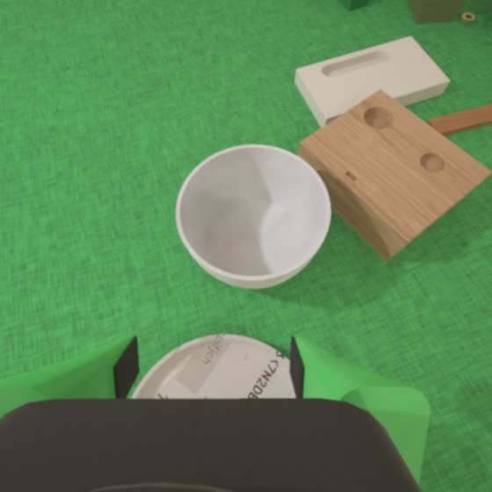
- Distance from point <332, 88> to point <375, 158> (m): 0.109
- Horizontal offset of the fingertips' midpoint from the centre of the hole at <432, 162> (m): 0.210
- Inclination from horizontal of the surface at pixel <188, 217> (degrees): 83
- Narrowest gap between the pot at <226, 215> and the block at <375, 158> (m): 0.024
